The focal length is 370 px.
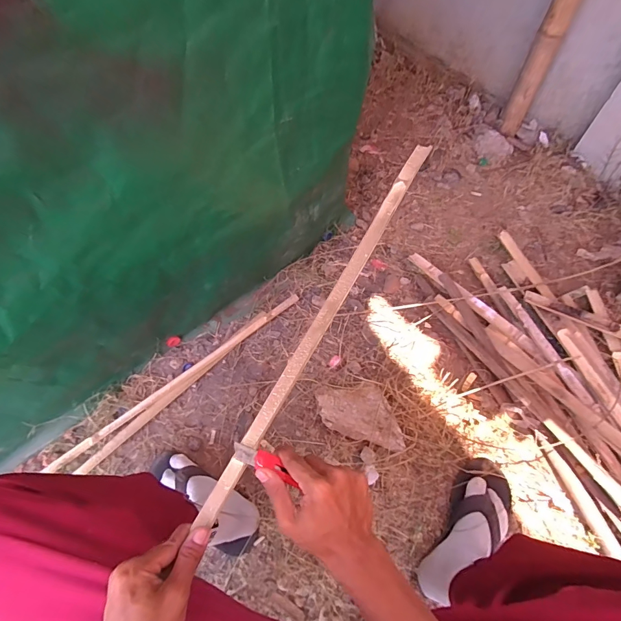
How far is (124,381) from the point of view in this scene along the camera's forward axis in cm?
86.5

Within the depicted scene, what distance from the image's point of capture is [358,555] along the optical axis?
1.230ft

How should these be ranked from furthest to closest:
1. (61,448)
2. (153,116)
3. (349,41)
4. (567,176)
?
(567,176) > (61,448) > (349,41) > (153,116)

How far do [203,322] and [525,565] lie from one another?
77.0 centimetres

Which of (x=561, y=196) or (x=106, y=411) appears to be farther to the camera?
(x=561, y=196)

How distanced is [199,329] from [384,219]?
55.8cm

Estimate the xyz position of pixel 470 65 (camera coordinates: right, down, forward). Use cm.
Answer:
(57.9, -88.6, 134.1)

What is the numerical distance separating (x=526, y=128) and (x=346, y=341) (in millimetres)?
1013

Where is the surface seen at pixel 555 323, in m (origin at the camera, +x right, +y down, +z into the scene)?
(0.571, 0.029, 0.867)

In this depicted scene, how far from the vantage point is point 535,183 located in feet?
3.71

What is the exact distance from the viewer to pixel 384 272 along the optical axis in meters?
1.02

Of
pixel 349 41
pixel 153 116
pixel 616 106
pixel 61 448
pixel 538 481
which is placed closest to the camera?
pixel 153 116

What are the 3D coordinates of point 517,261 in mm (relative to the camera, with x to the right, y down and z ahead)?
(536, -127, 962)

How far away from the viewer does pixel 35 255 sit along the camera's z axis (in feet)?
1.56

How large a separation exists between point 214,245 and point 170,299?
150 mm

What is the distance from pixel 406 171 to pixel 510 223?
637 mm

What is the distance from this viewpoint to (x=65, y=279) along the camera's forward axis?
528 mm

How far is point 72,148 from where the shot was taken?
41.9 centimetres

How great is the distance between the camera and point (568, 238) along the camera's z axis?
1029mm

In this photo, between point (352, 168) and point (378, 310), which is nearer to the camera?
point (378, 310)

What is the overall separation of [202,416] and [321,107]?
69.3cm

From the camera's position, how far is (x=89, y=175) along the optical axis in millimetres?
453
